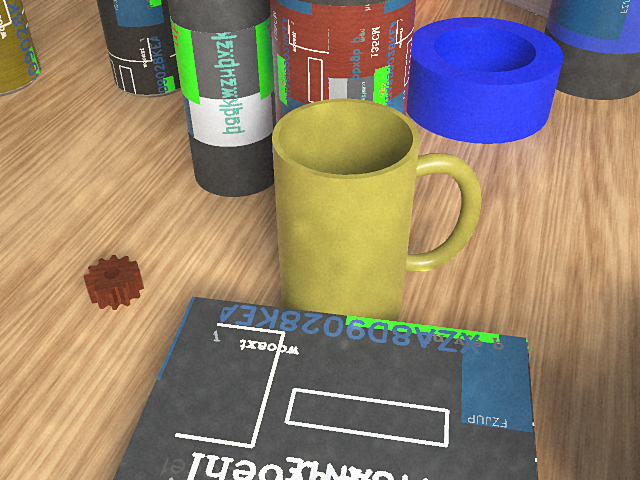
**Tell me how far into the scene the mug near column 356, row 214 sits, measured from the camera. No need to be exact. Write numbers in words.**
Two hundred ninety-seven millimetres.

**What's the camera depth reading for the gear near column 113, row 282? No need to be exact. Write numbers in words.**
Three hundred seventy-four millimetres.

**Pick the farther one: point column 316, row 153 or point column 425, row 71.**
Point column 425, row 71.

**Need depth of point column 259, row 328 from the camera. No need to be exact. Write numbers in words.**
Three hundred thirty-one millimetres.

